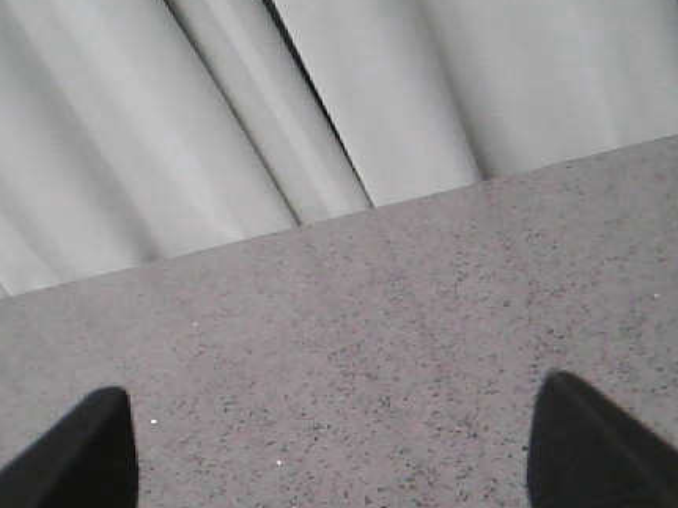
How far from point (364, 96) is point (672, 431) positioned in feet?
1.110

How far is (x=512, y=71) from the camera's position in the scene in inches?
22.60

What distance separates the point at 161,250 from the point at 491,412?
1.483ft

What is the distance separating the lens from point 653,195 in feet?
1.615

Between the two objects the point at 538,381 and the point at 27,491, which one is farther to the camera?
the point at 538,381

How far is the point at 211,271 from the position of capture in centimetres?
67.8

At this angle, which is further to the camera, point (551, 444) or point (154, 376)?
point (154, 376)

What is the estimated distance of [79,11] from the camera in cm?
62.2

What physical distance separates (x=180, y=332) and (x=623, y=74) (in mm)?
378

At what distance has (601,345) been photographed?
0.402 meters

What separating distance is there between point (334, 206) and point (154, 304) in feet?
0.584

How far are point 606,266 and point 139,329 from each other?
1.245 ft

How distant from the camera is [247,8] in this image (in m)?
0.572

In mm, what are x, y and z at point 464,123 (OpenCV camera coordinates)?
(99, -103, 606)

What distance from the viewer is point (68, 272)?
79.4cm

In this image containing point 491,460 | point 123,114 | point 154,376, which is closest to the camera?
point 491,460

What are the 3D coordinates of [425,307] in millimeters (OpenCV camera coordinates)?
(56, 34, 496)

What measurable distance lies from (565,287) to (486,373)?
0.251ft

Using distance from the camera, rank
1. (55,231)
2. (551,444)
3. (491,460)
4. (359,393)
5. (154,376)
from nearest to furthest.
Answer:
(551,444), (491,460), (359,393), (154,376), (55,231)

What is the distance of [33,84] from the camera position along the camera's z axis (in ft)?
2.277

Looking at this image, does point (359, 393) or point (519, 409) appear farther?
point (359, 393)

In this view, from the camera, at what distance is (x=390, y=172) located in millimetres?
621

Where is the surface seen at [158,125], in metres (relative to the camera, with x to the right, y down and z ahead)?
(-0.157, -0.112, 0.663)
